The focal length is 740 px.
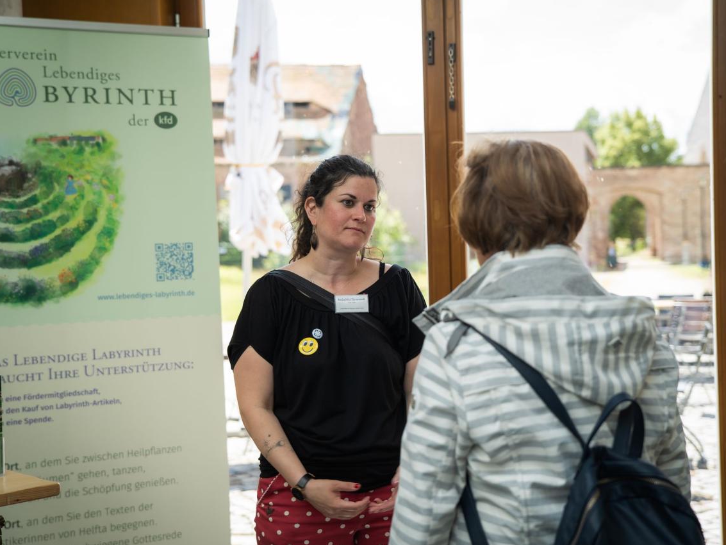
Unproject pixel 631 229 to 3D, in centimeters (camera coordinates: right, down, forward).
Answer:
(111, -18, 302)

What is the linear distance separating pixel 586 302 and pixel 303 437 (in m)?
0.95

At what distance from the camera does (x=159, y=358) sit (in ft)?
8.62

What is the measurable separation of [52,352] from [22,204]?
1.67ft

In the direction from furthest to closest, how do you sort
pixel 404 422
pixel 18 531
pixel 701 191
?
pixel 701 191 → pixel 18 531 → pixel 404 422

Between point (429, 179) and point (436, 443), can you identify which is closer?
point (436, 443)

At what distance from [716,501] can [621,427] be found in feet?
7.27

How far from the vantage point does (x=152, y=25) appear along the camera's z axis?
9.21 ft

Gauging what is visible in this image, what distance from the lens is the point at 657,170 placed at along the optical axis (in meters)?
3.00

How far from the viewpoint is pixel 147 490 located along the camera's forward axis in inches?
102

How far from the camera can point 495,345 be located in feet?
3.69

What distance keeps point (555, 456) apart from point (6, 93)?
2.21 meters

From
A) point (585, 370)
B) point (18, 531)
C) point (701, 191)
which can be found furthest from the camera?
point (701, 191)

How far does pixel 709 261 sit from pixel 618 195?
451 millimetres

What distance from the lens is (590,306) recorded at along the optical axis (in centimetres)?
112

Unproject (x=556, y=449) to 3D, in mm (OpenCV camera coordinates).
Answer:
(293, 267, 1112)

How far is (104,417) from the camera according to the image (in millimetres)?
2582

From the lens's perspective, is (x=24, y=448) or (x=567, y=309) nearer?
(x=567, y=309)

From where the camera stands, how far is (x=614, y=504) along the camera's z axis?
1.09 m

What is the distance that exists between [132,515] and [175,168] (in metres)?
1.22

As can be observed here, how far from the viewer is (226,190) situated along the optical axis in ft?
10.6

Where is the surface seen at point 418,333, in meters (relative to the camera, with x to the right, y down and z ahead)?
(0.15, 0.17, 2.00)

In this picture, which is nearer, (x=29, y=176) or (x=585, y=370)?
(x=585, y=370)
